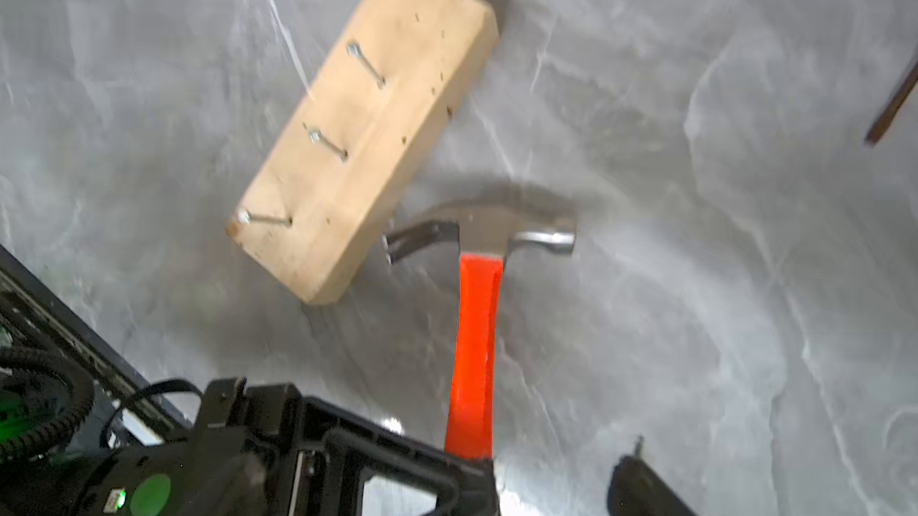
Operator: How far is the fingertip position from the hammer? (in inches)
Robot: About 8.1 inches
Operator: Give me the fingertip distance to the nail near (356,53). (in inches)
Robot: About 9.7 inches
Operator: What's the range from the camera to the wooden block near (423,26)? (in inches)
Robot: About 11.6 inches
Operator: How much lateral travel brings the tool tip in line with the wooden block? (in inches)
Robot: Left 0.3 inches
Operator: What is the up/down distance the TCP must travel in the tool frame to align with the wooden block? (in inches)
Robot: Up 2.0 inches
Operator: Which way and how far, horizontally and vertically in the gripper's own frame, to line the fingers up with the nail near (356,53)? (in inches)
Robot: Left 1.9 inches / up 1.5 inches
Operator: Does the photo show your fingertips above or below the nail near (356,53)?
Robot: Below
